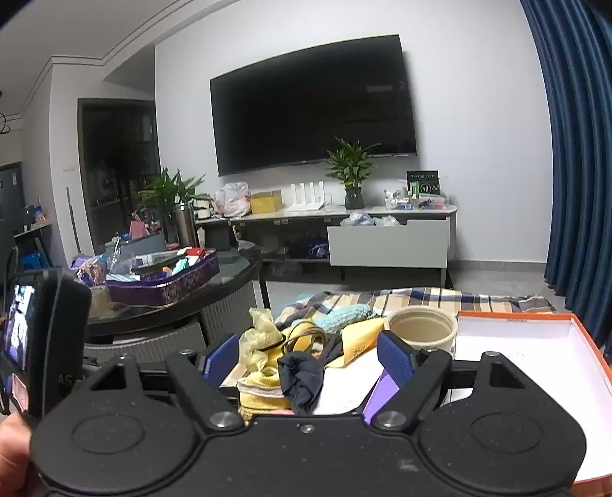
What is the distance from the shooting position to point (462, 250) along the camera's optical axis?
5.398ft

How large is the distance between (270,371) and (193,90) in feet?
8.237

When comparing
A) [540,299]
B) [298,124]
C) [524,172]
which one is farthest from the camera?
[298,124]

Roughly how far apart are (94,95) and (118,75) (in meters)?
0.383

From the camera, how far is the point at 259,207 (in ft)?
6.203

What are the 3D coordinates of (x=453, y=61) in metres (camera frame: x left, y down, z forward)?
(-0.902, -1.277, 1.246)

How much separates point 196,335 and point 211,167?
1863 mm

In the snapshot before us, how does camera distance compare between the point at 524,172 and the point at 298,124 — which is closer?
the point at 524,172

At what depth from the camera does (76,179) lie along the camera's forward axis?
235.8cm

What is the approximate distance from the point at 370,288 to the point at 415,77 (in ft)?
4.476

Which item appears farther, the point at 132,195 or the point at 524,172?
the point at 132,195

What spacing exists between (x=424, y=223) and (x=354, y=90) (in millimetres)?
957

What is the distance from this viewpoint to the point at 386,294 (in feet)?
2.044

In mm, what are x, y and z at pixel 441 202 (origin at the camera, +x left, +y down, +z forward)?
(-747, -367, 1437)

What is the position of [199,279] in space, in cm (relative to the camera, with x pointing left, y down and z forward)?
(26.4, 2.9, 66.2)

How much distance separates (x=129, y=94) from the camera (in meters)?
2.647

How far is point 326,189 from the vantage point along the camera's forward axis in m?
1.814

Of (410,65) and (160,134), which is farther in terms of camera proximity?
(160,134)

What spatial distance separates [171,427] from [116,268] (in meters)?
0.766

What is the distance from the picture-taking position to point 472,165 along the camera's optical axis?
1.440 meters

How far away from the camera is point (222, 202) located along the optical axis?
1.776 meters

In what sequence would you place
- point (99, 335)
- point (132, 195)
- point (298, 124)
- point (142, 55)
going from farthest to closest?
point (132, 195)
point (142, 55)
point (298, 124)
point (99, 335)

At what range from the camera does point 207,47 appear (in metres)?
1.794
